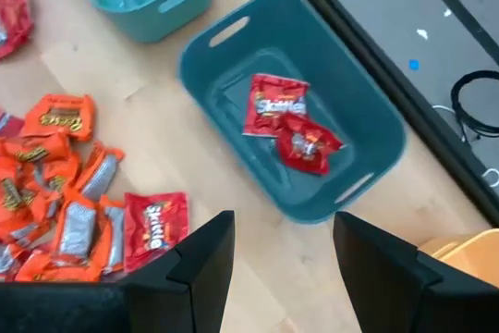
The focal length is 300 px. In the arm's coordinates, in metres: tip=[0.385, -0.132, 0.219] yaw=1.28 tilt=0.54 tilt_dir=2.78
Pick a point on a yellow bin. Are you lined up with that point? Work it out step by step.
Yellow bin: at (494, 254)
Spot straight below the gripper: (258, 221)
Offset right in the image ≈ 0.241 m
Offset up in the image ≈ -0.032 m
Image right, in the arm's axes = (cos(yaw), sin(yaw)) = (cos(1.28), sin(1.28)) = (0.287, 0.958)
Image up, in the arm's axes = (-sin(yaw), cos(yaw)) = (-0.958, 0.287)
Move = offset right · image right + offset up · image up = 0.241 · (0.287, 0.958) + (-0.032) · (-0.958, 0.287) = (0.100, 0.222) m
New position = tip + move = (0.385, -0.132) + (0.100, 0.222) = (0.485, 0.090) m
Distance to move = √(0.100² + 0.222²) = 0.243 m
Lined up (within 0.02 m)? 0.243 ≥ 0.02, so no
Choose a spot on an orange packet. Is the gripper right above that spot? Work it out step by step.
Orange packet: at (62, 114)
Spot straight below the gripper: (258, 221)
Offset right in the image ≈ -0.212 m
Offset up in the image ≈ 0.111 m
Image right, in the arm's axes = (cos(yaw), sin(yaw)) = (cos(1.28), sin(1.28)) = (0.287, 0.958)
Image up, in the arm's axes = (-sin(yaw), cos(yaw)) = (-0.958, 0.287)
Move = offset right · image right + offset up · image up = -0.212 · (0.287, 0.958) + 0.111 · (-0.958, 0.287) = (-0.167, -0.171) m
New position = tip + move = (0.385, -0.132) + (-0.167, -0.171) = (0.218, -0.303) m
Distance to move = √((-0.167)² + (-0.171)²) = 0.239 m
Lined up (within 0.02 m)? 0.239 ≥ 0.02, so no
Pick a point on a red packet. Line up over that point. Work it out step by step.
Red packet: at (277, 92)
Spot straight below the gripper: (258, 221)
Offset right in the image ≈ 0.020 m
Offset up in the image ≈ 0.144 m
Image right, in the arm's axes = (cos(yaw), sin(yaw)) = (cos(1.28), sin(1.28)) = (0.287, 0.958)
Image up, in the arm's axes = (-sin(yaw), cos(yaw)) = (-0.958, 0.287)
Move = offset right · image right + offset up · image up = 0.020 · (0.287, 0.958) + 0.144 · (-0.958, 0.287) = (-0.132, 0.060) m
New position = tip + move = (0.385, -0.132) + (-0.132, 0.060) = (0.253, -0.072) m
Distance to move = √((-0.132)² + 0.060²) = 0.145 m
Lined up to begin with (within 0.02 m)? 0.145 ≥ 0.02, so no
